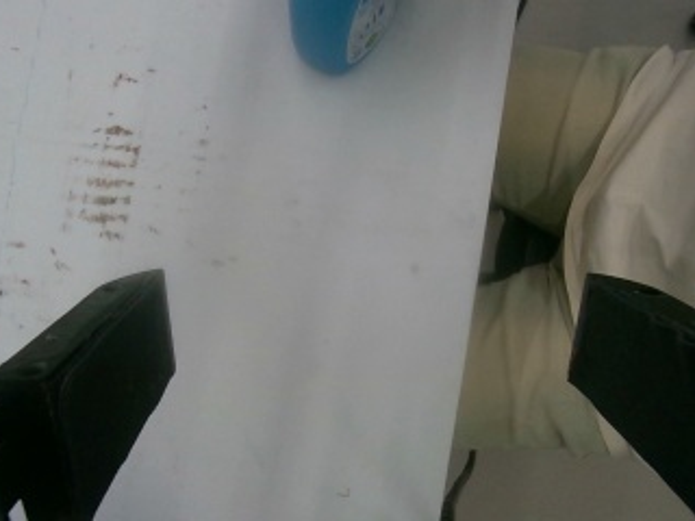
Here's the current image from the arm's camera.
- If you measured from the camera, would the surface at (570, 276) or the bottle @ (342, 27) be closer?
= bottle @ (342, 27)
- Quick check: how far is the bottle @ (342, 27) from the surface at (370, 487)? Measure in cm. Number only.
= 26.6
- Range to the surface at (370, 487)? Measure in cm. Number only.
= 29.2
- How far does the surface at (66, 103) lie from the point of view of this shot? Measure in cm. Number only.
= 28.9
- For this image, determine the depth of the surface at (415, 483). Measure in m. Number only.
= 0.293
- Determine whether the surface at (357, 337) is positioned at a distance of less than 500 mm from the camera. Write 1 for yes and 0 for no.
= 1
